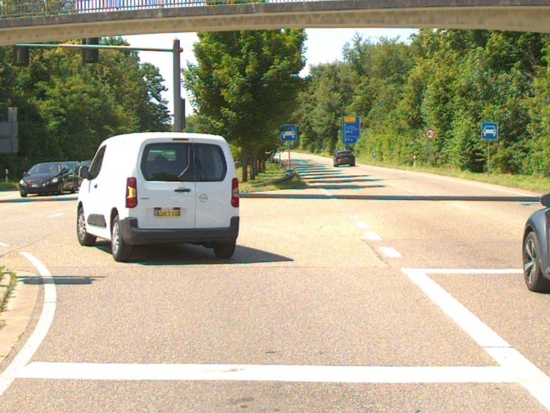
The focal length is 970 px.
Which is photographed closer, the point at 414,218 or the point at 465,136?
the point at 414,218

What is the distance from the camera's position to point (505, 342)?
8067mm

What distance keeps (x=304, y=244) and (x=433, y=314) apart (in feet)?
24.5

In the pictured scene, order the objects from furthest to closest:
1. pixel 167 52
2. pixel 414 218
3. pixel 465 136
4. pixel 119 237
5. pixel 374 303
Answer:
pixel 465 136, pixel 167 52, pixel 414 218, pixel 119 237, pixel 374 303

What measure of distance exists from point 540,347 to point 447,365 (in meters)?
1.05

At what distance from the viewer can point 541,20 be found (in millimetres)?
30813

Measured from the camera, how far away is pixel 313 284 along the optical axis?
38.5 ft

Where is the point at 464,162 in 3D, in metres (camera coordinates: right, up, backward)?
(12.01, 2.62, -61.49)

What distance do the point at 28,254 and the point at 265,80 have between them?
29.2 m

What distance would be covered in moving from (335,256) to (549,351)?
747 centimetres

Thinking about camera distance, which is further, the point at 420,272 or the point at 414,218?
the point at 414,218

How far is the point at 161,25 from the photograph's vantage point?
114 ft

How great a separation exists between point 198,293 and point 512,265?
5.25 meters

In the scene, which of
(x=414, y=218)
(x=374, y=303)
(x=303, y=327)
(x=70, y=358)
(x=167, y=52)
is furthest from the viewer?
(x=167, y=52)

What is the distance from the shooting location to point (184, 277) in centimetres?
1236

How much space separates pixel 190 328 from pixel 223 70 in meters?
34.1

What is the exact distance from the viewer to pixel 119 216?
14257 millimetres

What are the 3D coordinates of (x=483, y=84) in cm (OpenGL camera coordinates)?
(1161, 643, -5345)

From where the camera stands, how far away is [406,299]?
1050 cm

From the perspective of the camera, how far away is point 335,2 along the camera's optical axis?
31.8 metres

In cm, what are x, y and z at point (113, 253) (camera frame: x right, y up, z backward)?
(-253, -70, -1537)

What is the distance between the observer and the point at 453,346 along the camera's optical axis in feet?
25.9

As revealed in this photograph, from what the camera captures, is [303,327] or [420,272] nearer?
[303,327]
